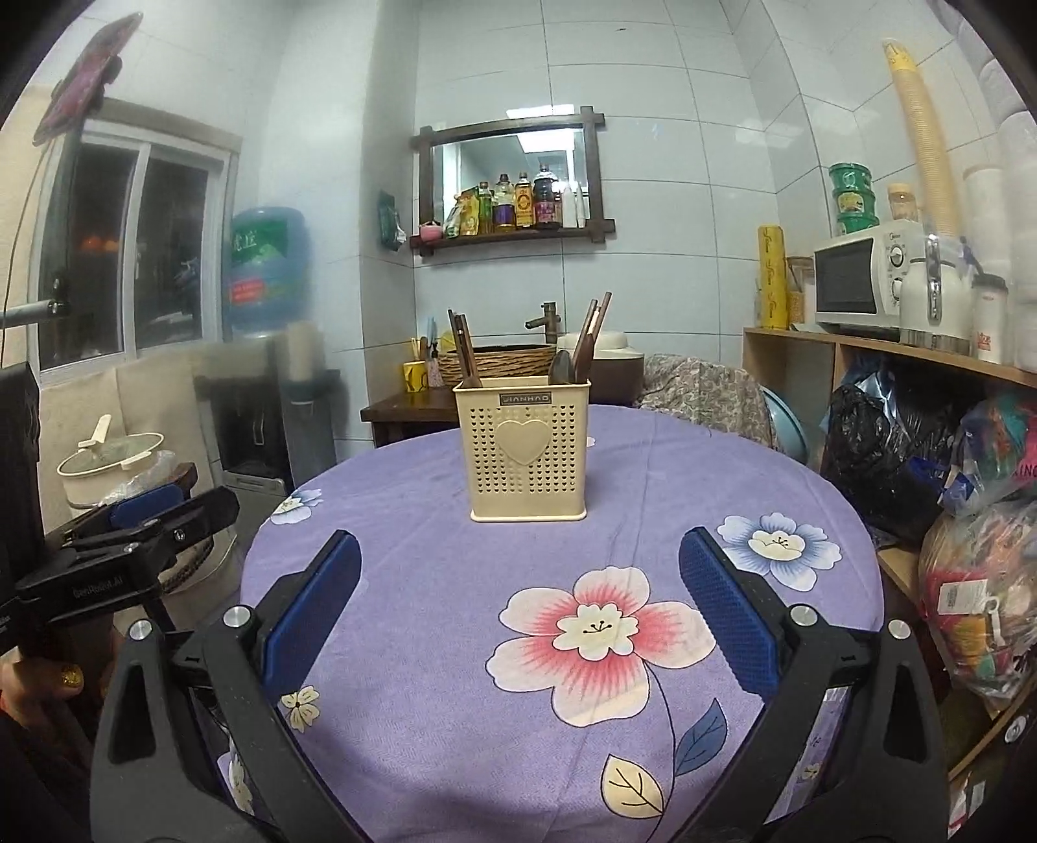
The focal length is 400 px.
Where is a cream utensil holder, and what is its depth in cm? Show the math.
Position in the image: (524, 428)
Endpoints: (463, 449), (586, 449)
Size in pixels = 586 - 463 = 123 px
Physical size ~ 13.2 cm
Depth = focal length * physical size / size in pixels = 400 * 13.2 / 123 = 42.9 cm
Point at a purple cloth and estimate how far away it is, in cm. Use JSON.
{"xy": [415, 738], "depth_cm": 17.4}
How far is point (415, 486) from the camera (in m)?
0.553
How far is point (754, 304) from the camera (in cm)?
129.9
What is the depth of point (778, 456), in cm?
55.6
